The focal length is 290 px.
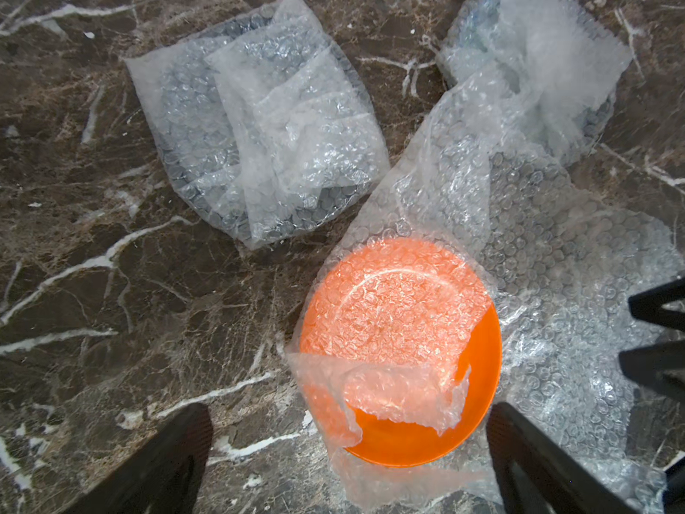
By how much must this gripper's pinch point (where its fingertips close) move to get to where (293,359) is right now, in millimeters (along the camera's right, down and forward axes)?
(-35, 15, 101)

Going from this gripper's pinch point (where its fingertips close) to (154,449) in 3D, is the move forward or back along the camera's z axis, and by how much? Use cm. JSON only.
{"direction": "back", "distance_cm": 2.1}

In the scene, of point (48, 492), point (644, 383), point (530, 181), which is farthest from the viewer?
point (530, 181)

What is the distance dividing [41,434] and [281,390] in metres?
0.152

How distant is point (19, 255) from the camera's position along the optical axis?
19.5cm

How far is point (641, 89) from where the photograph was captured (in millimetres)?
275

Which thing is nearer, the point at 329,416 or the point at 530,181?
the point at 329,416

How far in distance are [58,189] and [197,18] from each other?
0.155 m

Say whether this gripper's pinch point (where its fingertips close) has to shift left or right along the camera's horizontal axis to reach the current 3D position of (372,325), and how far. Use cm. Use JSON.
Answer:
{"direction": "right", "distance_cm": 2.0}

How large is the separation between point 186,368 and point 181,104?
167 millimetres

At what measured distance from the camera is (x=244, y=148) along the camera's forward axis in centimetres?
19.4

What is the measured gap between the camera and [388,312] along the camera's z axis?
21.1cm

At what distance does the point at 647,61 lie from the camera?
0.278 m

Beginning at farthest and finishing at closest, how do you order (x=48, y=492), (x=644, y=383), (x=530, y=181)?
(x=530, y=181), (x=48, y=492), (x=644, y=383)

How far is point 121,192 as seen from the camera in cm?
20.6

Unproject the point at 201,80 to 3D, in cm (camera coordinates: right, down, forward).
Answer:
(-9.3, -10.9, 19.2)

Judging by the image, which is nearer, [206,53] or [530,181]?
[206,53]

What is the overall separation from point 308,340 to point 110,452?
14.7 cm

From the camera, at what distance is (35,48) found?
20.7 cm

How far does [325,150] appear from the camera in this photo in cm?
19.7

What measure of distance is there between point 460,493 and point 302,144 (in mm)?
273

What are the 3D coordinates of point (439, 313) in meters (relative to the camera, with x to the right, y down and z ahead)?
(0.074, 0.041, 0.218)

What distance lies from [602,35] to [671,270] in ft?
0.682

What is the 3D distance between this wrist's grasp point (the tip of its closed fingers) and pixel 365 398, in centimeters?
10.7

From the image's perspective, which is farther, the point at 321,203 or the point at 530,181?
the point at 530,181

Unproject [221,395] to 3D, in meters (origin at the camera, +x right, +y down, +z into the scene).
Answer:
(-0.085, 0.092, 0.205)

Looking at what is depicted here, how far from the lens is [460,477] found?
0.734 feet
